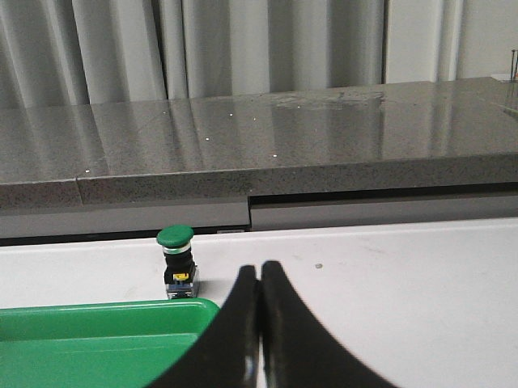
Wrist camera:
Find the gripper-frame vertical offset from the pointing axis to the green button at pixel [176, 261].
14.9 cm down
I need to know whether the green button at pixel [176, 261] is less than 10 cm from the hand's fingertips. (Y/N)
N
